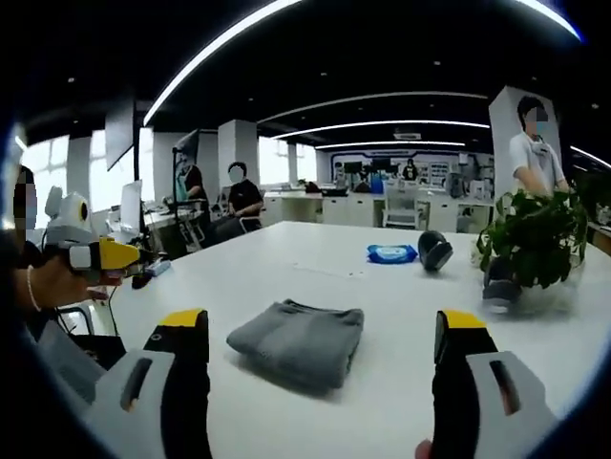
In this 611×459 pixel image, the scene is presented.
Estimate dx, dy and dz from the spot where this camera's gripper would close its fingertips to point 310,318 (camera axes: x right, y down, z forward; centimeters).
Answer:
(-2.1, 12.0, 21.2)

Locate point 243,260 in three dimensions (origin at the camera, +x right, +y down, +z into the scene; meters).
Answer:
(-0.274, 0.144, 0.725)

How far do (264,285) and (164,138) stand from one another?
5.165 m

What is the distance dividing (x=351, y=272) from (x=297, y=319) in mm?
311

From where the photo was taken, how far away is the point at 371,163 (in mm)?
6160

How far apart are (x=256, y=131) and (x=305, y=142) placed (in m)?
1.941

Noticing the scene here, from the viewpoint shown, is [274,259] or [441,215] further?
[441,215]

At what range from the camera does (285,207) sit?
3.557 meters

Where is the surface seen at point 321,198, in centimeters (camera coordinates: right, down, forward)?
(8.0, -38.1, 315.4)

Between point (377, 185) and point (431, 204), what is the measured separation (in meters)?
1.252

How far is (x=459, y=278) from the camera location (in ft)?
1.575

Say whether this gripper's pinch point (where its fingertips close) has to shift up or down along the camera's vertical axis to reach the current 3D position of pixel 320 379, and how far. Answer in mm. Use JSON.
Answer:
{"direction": "down", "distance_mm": 157}

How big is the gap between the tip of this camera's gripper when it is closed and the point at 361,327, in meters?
0.224

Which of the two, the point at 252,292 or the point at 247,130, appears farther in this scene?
the point at 247,130

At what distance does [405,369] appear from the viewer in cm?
23.6

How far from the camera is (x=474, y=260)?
51.7 cm

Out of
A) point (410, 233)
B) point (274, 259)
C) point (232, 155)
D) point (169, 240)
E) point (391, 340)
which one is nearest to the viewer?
point (391, 340)

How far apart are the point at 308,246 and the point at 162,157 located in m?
4.822

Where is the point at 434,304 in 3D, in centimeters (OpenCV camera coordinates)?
(28.2, 19.4, 39.2)

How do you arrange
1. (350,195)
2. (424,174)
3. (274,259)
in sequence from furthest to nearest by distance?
(424,174)
(350,195)
(274,259)

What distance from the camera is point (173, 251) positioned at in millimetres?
2333

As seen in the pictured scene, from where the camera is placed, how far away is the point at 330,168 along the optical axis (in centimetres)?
669.7

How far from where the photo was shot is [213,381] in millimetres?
215

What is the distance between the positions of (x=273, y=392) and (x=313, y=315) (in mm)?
169

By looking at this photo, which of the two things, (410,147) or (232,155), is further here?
(410,147)

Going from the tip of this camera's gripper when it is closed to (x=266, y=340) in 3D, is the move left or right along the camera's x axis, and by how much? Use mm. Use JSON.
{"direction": "left", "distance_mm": 90}

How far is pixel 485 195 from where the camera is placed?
98.76 inches
